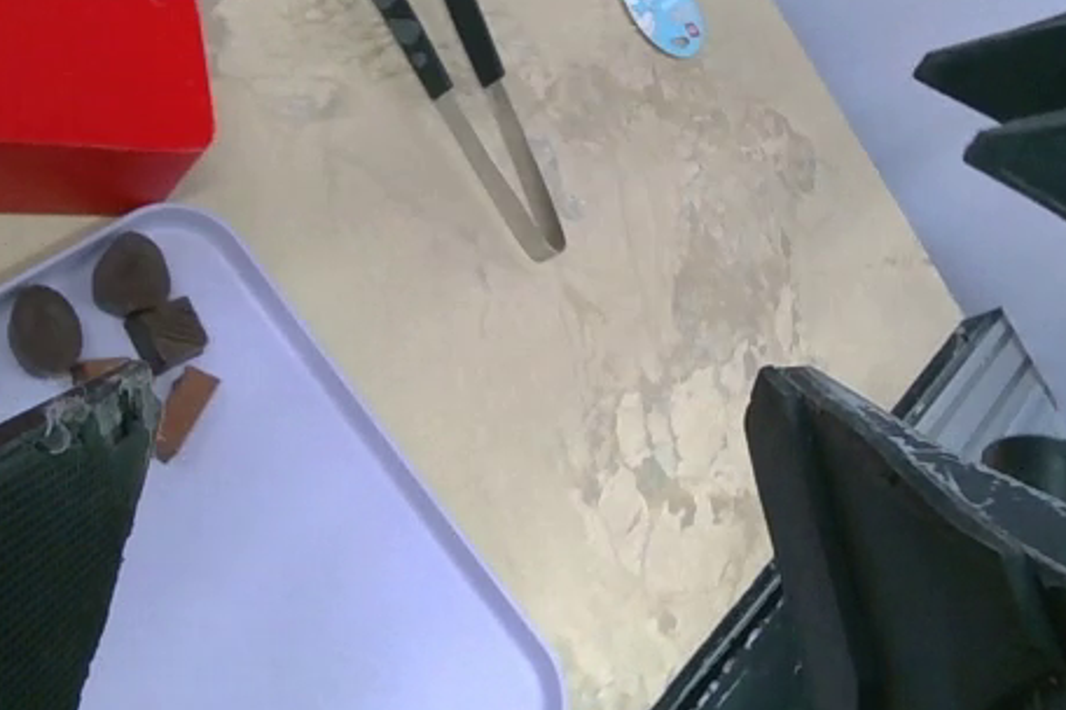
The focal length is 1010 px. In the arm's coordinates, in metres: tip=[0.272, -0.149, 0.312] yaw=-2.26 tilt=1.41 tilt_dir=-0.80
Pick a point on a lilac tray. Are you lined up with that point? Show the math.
Lilac tray: pixel (323, 641)
Where the gripper would land, going straight down: (40, 642)
Error right in the picture ≈ 0.110 m
Error up in the picture ≈ 0.011 m
Picture right, in the arm's axes = (cos(yaw), sin(yaw)) = (cos(-2.26), sin(-2.26)) = (-0.636, -0.772)
Picture up, in the arm's axes = (-sin(yaw), cos(yaw)) = (0.772, -0.636)
Move = error right · picture right + error up · picture up = 0.110 · (-0.636, -0.772) + 0.011 · (0.772, -0.636) = (-0.061, -0.092) m
Target = tip + move = (0.272, -0.149) + (-0.061, -0.092) = (0.211, -0.241) m
Length of the move = √((-0.061)² + (-0.092)²) = 0.110 m
Lined up (within 0.02 m)? 0.110 ≥ 0.02, so no
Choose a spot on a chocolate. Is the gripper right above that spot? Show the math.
Chocolate: pixel (129, 276)
Where the gripper would land, going straight down: (40, 642)
Error right in the picture ≈ -0.002 m
Error up in the picture ≈ 0.138 m
Picture right, in the arm's axes = (cos(yaw), sin(yaw)) = (cos(-2.26), sin(-2.26)) = (-0.636, -0.772)
Picture up, in the arm's axes = (-sin(yaw), cos(yaw)) = (0.772, -0.636)
Move = error right · picture right + error up · picture up = -0.002 · (-0.636, -0.772) + 0.138 · (0.772, -0.636) = (0.108, -0.086) m
Target = tip + move = (0.272, -0.149) + (0.108, -0.086) = (0.380, -0.235) m
Length of the move = √(0.108² + (-0.086)²) = 0.138 m
Lined up (within 0.02 m)? 0.138 ≥ 0.02, so no
